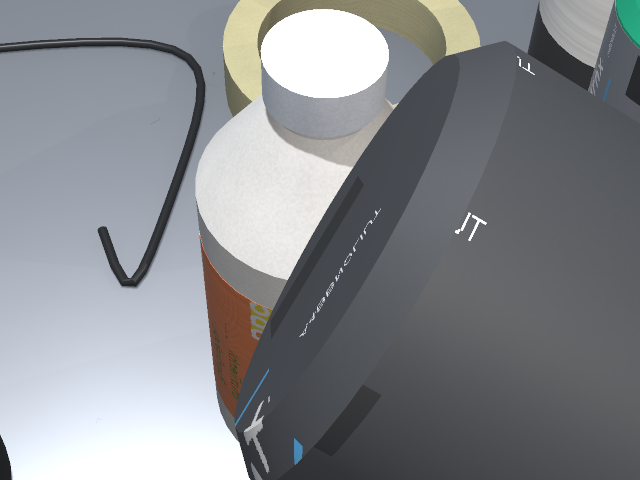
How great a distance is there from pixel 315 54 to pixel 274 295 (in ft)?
0.208

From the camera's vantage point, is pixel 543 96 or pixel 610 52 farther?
pixel 610 52

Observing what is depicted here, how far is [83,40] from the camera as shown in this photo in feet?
1.583

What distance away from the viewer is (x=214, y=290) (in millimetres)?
313

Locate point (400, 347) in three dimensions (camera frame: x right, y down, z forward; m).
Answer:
(0.010, 0.014, 0.147)

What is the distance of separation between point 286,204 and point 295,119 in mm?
23

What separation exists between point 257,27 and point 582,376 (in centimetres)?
33.2

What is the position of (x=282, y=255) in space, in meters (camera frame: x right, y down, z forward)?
(-0.009, 0.004, 0.281)

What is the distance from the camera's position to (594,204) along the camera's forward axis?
0.154 m

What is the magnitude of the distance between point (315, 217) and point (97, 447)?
13.9cm

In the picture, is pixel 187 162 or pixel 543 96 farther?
pixel 187 162

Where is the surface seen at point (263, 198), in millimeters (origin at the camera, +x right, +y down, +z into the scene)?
(-14, -10, 279)

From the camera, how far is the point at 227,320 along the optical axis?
12.44 inches

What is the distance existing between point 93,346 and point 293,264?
0.453ft

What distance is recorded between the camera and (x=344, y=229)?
0.189 metres

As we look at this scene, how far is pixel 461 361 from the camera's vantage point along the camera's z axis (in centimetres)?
14.8

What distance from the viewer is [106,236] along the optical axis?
1.374 ft

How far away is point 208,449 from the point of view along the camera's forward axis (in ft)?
1.218

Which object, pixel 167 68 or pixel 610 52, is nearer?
pixel 610 52

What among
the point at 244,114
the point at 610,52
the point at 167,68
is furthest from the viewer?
the point at 167,68

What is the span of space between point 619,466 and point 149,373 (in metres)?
0.256

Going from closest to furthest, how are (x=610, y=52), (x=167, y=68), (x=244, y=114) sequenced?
1. (x=244, y=114)
2. (x=610, y=52)
3. (x=167, y=68)

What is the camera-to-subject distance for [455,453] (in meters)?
0.152
